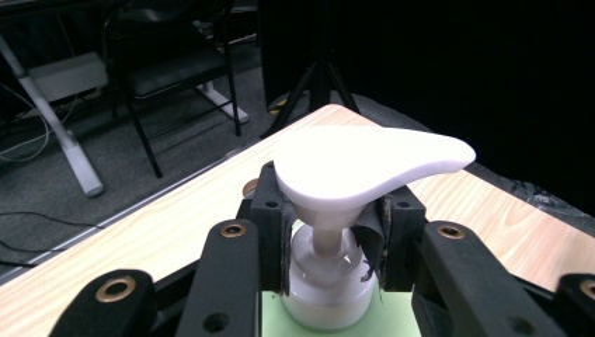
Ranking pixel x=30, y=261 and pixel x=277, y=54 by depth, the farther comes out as pixel x=277, y=54.
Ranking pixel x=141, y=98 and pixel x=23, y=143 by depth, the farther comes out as pixel x=23, y=143.
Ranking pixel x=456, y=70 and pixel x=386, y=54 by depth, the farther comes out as pixel x=386, y=54.
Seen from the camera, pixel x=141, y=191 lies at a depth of 4.2 feet.
